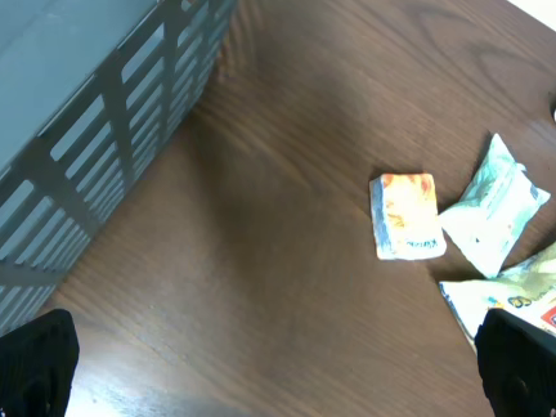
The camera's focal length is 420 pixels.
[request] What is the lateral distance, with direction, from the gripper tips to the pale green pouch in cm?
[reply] Probably 19.0 centimeters to the right.
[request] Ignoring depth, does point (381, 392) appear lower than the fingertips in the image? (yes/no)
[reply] Yes.
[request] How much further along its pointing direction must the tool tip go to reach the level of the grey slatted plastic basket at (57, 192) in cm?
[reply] 6.4 centimeters forward.
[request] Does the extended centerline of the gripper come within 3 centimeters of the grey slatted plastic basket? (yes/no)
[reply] No.
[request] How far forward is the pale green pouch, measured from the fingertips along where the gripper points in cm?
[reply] Around 25.1 centimeters forward.
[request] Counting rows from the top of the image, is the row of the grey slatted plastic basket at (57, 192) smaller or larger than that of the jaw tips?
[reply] The row number is smaller for the grey slatted plastic basket at (57, 192).
